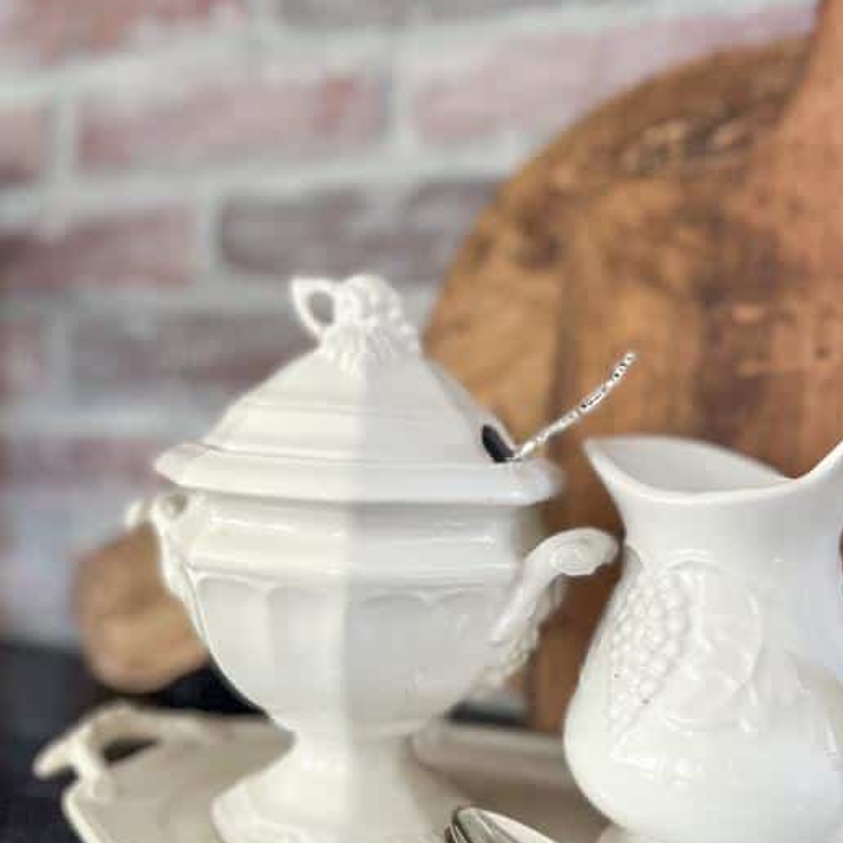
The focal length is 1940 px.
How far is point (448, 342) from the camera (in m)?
0.747
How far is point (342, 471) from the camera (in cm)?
55.1
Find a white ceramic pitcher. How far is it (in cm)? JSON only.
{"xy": [752, 673], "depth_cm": 53.7}
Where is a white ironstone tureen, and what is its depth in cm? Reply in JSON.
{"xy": [358, 584], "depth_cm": 55.2}
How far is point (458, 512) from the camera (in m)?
0.563
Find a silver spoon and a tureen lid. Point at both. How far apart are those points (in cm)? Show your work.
Silver spoon: at (574, 410), depth ≈ 57.5 cm
Tureen lid: at (356, 419), depth ≈ 56.9 cm
Offset across the image ≈ 6.4 cm
Depth offset = 57.5 - 56.9 = 0.6 cm
Total distance = √(offset across the image² + depth offset²) = √(6.4² + 0.6²) = 6.4 cm
